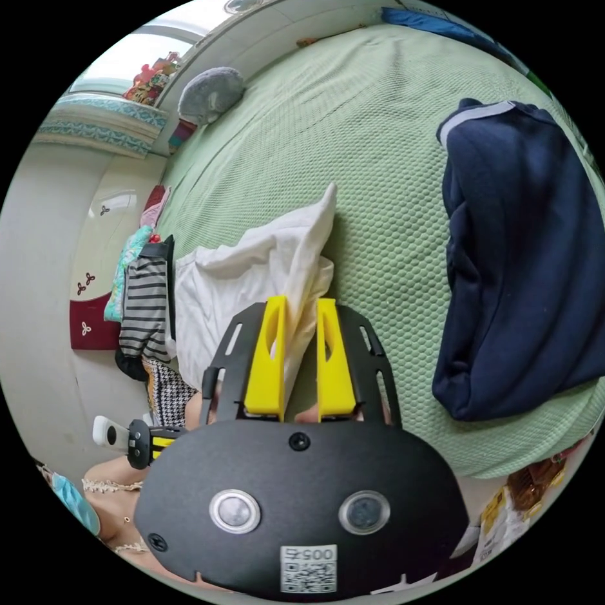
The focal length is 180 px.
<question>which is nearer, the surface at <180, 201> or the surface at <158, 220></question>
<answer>the surface at <180, 201></answer>
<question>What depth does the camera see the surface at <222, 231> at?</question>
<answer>36.9 cm</answer>
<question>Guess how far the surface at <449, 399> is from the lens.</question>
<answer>9.5 cm</answer>
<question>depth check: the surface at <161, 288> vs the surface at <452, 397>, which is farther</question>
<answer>the surface at <161, 288></answer>
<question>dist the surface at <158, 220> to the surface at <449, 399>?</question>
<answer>159.2 cm</answer>
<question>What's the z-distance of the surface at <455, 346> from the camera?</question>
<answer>11.2 cm</answer>
